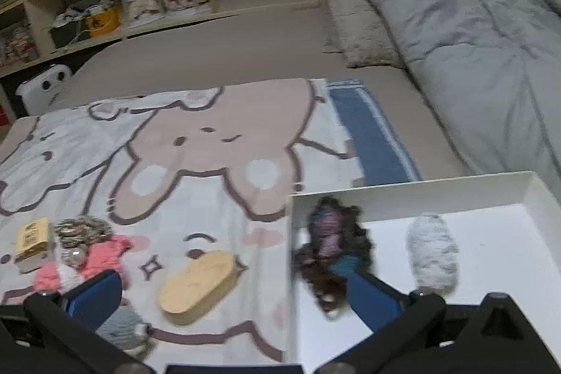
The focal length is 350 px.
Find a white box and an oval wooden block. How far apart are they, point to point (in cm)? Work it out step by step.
White box: pixel (512, 233), depth ≈ 31.1 cm
Oval wooden block: pixel (202, 284), depth ≈ 33.9 cm
Offset in the image plane ≈ 36.0 cm
Depth offset = 33.9 - 31.1 = 2.8 cm
Straight-line distance = √(offset in the image plane² + depth offset²) = √(36.0² + 2.8²) = 36.1 cm
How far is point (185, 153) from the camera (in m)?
0.539
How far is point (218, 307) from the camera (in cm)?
33.5
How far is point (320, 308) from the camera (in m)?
0.308
